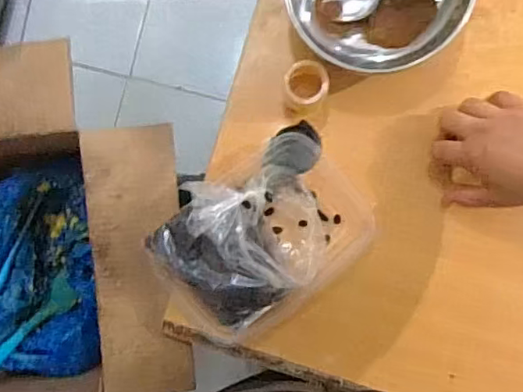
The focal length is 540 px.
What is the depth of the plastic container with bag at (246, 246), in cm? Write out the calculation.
Opposite edges: (172, 301), (349, 183)
Physical size ≈ 22.0 cm
Apparent size = √((349 - 172)² + (301 - 183)²) = 213 px
Depth = focal length · physical size / apparent size = 540 · 22.0 / 213 = 55.8 cm
